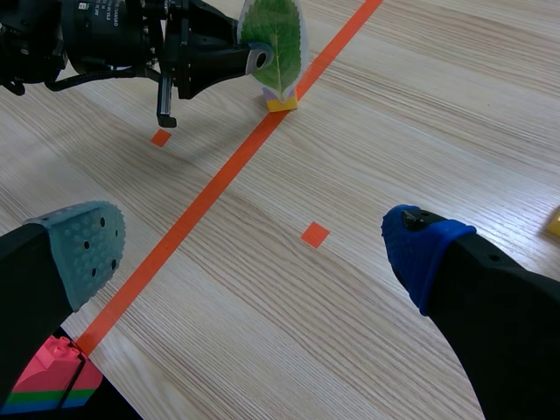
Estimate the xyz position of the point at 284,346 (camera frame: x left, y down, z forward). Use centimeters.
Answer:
(0.0, 11.4, 28.2)

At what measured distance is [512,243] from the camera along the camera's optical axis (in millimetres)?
284

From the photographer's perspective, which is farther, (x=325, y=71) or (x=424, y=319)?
(x=325, y=71)

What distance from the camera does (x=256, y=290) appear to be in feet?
1.00

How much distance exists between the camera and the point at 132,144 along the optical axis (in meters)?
0.40

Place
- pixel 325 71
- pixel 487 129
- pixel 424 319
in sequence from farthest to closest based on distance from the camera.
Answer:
pixel 325 71
pixel 487 129
pixel 424 319

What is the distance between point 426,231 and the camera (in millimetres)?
90

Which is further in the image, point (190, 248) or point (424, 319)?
point (190, 248)

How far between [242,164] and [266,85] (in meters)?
0.08

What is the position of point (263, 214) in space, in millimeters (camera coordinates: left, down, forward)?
(21, 6, 335)

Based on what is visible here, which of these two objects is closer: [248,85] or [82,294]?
[82,294]

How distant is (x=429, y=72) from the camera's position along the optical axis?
372 millimetres

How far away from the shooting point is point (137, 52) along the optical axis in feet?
0.84

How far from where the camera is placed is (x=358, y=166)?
339 mm

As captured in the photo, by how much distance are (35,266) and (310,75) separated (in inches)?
14.50

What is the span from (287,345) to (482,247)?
232mm

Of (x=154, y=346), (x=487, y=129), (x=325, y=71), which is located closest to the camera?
(x=154, y=346)

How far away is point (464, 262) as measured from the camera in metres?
0.08

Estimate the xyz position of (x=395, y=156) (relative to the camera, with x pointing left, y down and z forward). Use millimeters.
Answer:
(-109, -51, 336)

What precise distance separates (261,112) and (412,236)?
1.055ft

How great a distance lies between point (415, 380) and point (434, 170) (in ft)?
0.60

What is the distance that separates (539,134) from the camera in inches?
12.57

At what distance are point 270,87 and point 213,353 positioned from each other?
9.85 inches
